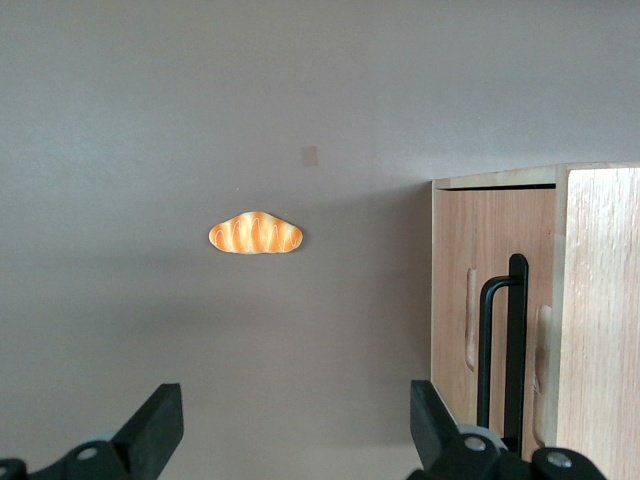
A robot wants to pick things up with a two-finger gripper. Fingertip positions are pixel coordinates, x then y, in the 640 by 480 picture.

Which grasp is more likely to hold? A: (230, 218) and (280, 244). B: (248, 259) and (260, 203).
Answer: B

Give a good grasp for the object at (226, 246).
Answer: [[257, 205], [257, 256]]

